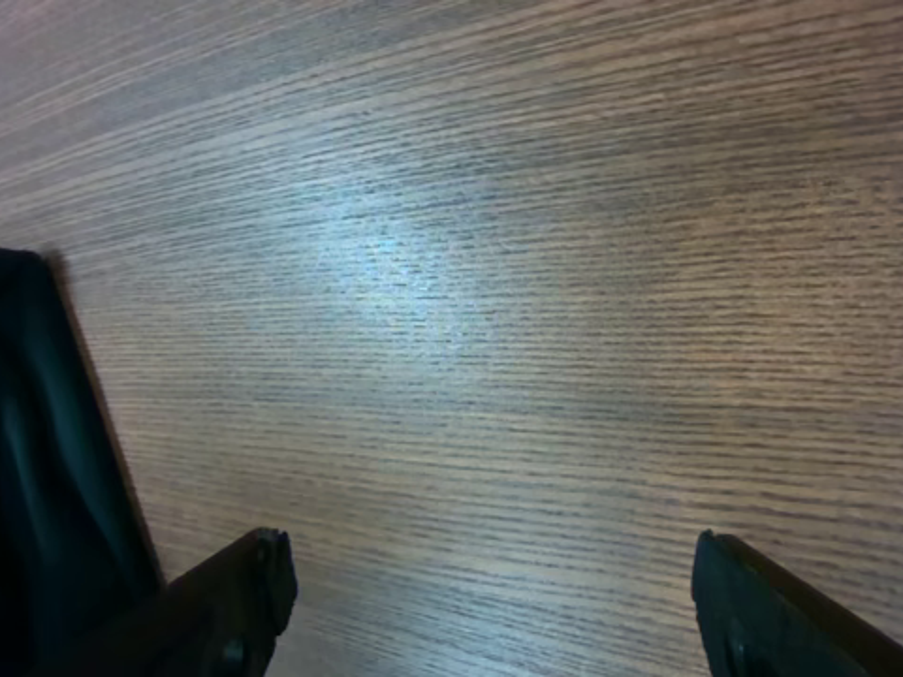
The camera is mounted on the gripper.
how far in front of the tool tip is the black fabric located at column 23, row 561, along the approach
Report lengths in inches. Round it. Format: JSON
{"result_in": 5}
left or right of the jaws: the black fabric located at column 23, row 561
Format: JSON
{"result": "left"}
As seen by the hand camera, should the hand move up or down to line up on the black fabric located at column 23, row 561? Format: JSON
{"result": "down"}
